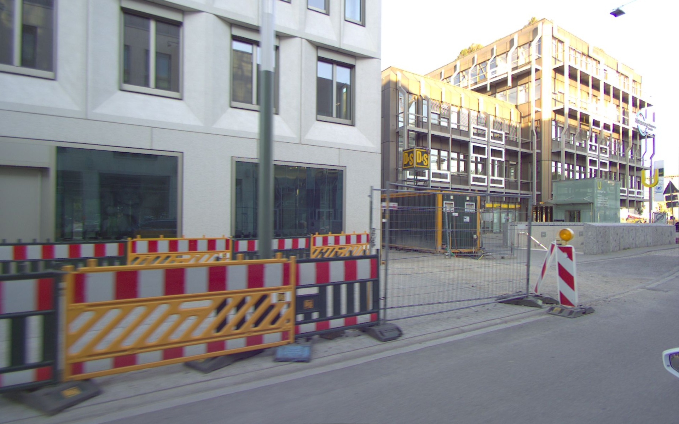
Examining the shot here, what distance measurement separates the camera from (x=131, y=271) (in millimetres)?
7340

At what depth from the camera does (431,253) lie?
46.9ft

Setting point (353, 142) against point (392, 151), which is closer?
point (353, 142)

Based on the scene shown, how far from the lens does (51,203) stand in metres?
7.11

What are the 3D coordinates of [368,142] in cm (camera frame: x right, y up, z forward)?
(86, 225, 1131)

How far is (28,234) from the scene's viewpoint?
24.4 feet

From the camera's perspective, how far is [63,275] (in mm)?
7476

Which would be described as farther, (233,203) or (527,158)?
(527,158)

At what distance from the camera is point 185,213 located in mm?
8675

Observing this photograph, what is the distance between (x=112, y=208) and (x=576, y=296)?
10.2 meters

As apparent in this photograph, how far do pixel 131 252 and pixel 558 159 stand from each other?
37257 mm

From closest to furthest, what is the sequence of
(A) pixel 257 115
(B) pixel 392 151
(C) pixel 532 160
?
(A) pixel 257 115 < (B) pixel 392 151 < (C) pixel 532 160

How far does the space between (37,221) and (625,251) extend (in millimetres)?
20804

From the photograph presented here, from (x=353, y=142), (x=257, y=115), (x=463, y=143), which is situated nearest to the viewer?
(x=257, y=115)

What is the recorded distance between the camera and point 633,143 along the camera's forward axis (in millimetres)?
43053

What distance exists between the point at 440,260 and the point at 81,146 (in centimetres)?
1079

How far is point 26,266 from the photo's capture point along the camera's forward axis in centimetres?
707

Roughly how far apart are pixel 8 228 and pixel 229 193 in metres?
4.52

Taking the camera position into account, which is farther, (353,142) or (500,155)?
(500,155)

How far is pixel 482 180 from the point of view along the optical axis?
108 feet

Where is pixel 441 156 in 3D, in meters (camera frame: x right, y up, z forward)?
(9.37, 5.24, 32.71)

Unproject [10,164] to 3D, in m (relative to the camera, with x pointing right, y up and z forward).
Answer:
(-6.93, 1.01, 7.28)

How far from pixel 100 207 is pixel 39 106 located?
2292 mm
